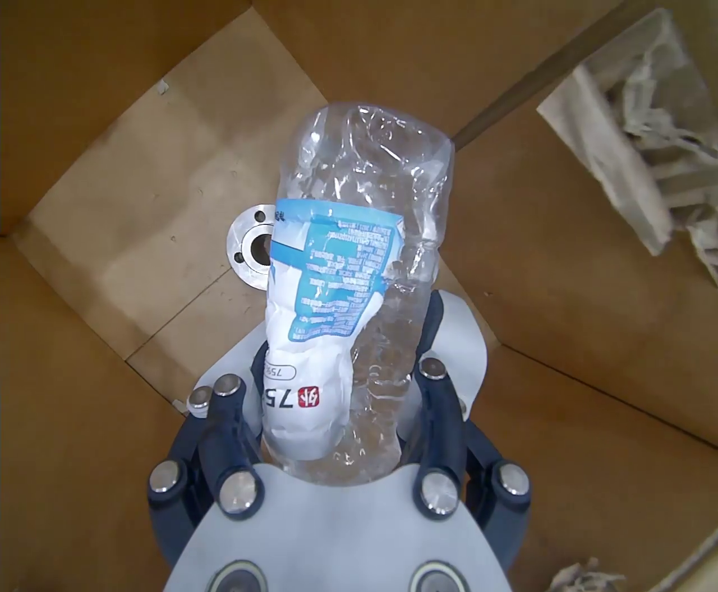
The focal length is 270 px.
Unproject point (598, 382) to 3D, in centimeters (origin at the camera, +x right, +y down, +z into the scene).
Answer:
(12.7, 4.7, 13.7)

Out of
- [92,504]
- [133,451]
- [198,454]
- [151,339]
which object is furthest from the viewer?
[151,339]

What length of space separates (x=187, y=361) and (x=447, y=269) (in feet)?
0.667

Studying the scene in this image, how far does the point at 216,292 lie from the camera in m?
0.190

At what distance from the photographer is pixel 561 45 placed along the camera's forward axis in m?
0.056

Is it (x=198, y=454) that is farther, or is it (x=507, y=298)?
(x=507, y=298)

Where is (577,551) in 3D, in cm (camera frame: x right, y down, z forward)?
(9.1, 10.7, 10.1)

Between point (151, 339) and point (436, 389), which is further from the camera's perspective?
point (151, 339)

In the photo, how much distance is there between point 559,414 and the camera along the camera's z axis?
150 millimetres

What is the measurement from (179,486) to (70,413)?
0.126 meters

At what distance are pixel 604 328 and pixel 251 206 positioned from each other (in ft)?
0.667

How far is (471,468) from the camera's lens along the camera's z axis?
72 mm

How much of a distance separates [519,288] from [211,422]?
0.488 feet

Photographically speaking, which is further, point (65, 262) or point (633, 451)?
point (65, 262)

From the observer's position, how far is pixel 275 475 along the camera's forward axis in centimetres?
5.9

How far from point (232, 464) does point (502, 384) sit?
186mm

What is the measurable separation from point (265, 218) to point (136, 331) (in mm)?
120

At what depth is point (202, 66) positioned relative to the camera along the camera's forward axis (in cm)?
16.2

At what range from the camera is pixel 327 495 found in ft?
0.186

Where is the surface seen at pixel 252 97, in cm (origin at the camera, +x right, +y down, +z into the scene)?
(-6.8, -12.7, 17.0)

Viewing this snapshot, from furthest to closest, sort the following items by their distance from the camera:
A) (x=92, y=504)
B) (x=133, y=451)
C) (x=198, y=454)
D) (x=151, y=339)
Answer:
(x=151, y=339)
(x=133, y=451)
(x=92, y=504)
(x=198, y=454)

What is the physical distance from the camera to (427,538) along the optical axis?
0.170 ft

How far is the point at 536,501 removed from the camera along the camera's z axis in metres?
0.126
